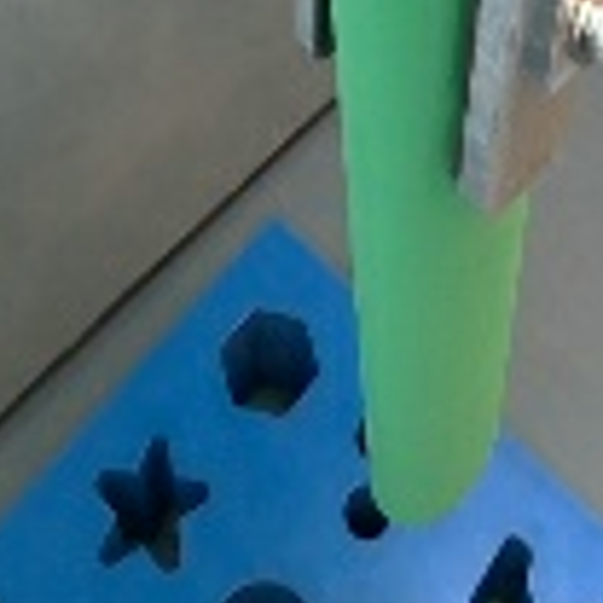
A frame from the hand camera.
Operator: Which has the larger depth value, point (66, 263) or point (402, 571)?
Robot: point (66, 263)
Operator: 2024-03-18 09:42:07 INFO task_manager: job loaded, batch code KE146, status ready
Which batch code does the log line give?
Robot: The batch code in the log line is KE146.
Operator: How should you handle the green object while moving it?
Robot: Keep a steady grip on it and move it slowly so it doesn't slip or knock against the board.
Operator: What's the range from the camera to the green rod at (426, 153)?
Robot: 14.0 cm
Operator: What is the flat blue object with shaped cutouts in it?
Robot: A board with shaped holes
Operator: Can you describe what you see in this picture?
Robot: A gripper holds a green rod over a blue board with holes of different shapes, including a star, on a grey surface.
